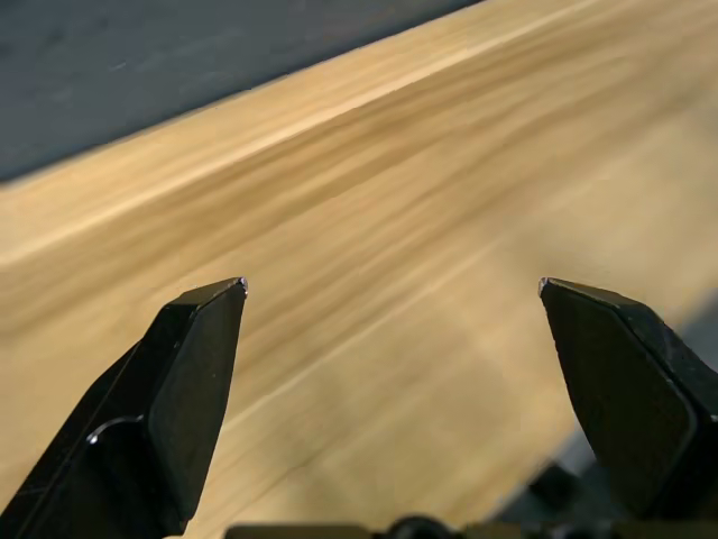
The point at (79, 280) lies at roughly 21.5 cm from the camera.
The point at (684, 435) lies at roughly 6.2 cm from the camera.
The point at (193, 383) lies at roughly 7.3 cm from the camera.
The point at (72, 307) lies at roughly 20.7 cm from the camera.
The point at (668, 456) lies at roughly 6.5 cm from the camera.
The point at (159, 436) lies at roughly 6.3 cm from the camera.
